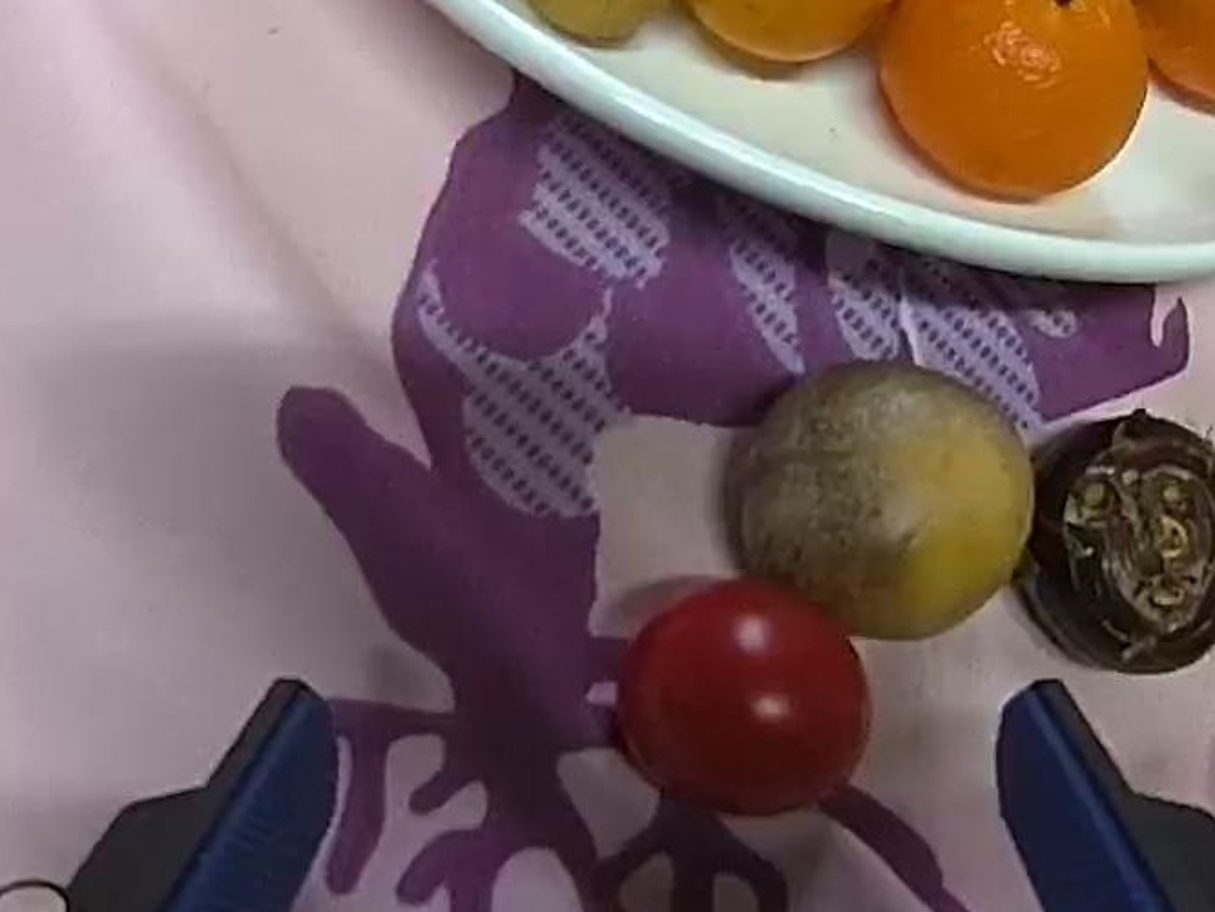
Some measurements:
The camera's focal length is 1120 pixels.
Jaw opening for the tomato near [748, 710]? I'd estimate 31 mm.
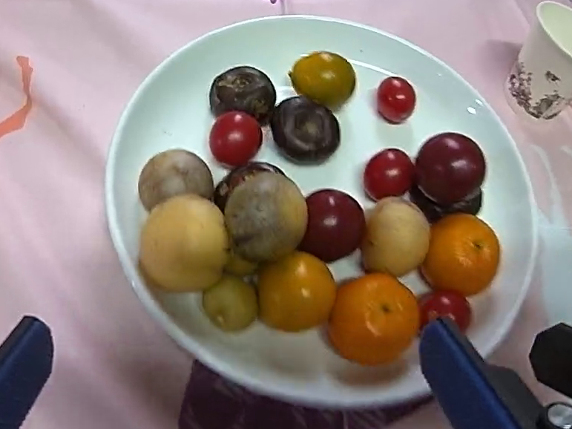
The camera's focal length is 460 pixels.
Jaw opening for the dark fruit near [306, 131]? I'd estimate 40 mm.
